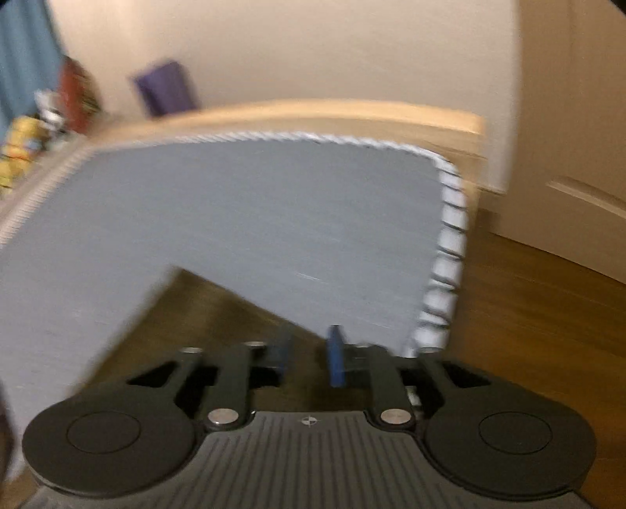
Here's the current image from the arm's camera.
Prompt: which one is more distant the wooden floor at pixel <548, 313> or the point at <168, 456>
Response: the wooden floor at pixel <548, 313>

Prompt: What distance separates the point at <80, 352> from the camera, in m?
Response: 0.235 metres

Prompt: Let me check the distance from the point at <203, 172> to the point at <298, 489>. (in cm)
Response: 47.6 centimetres

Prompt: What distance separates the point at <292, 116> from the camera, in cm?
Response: 41.0 centimetres

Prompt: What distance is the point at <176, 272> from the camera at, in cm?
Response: 28.2 centimetres

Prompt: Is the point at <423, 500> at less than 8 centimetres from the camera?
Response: yes

